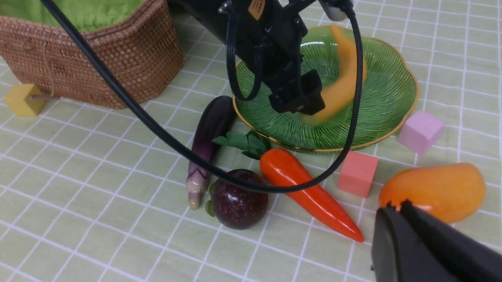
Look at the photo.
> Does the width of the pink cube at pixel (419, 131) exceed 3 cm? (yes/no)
Yes
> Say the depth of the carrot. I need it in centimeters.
38.3 cm
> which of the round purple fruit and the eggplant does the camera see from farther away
The eggplant
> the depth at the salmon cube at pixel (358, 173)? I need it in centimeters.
39.3 cm
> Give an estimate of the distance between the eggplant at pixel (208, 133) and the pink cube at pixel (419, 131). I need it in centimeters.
25.4 cm
